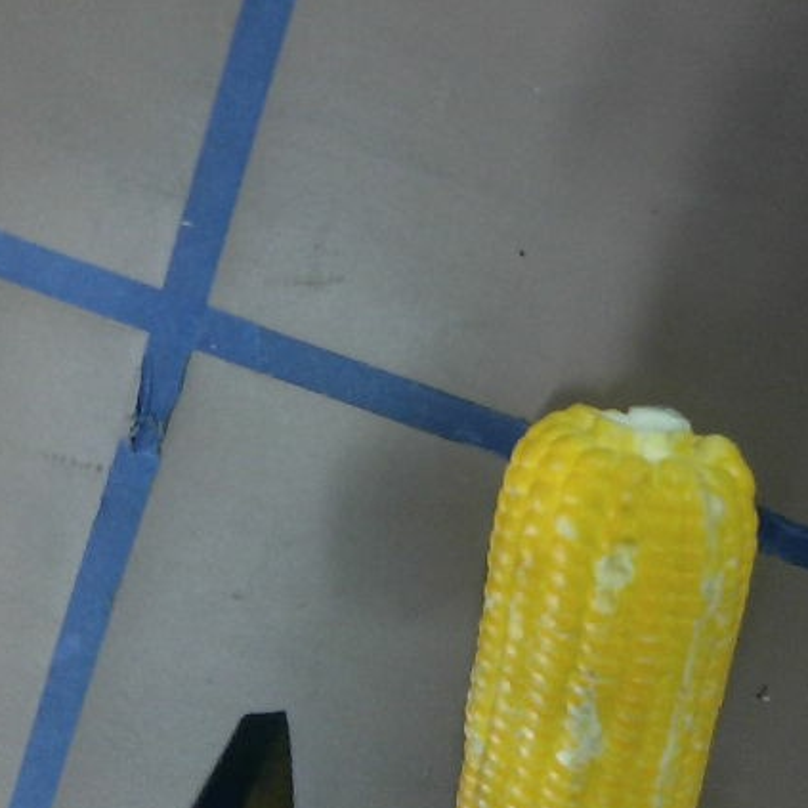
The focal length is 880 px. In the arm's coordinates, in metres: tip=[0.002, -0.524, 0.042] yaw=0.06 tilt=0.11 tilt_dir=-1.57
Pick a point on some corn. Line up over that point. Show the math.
Corn: at (614, 638)
Spot straight below the gripper: (551, 719)
Offset right in the picture ~ 0.011 m
Offset up in the picture ~ 0.017 m
Picture right, in the arm's axes = (cos(yaw), sin(yaw)) = (cos(0.06), sin(0.06)) = (0.998, 0.060)
Picture up, in the arm's axes = (-sin(yaw), cos(yaw)) = (-0.060, 0.998)
Move = offset right * picture right + offset up * picture up = 0.011 * (0.998, 0.060) + 0.017 * (-0.060, 0.998) = (0.010, 0.018) m
Target = tip + move = (0.002, -0.524) + (0.010, 0.018) = (0.012, -0.506) m
Distance to move = sqrt(0.010**2 + 0.018**2) = 0.021 m
Lined up before moving (within 0.02 m)? 0.021 >= 0.02, so no
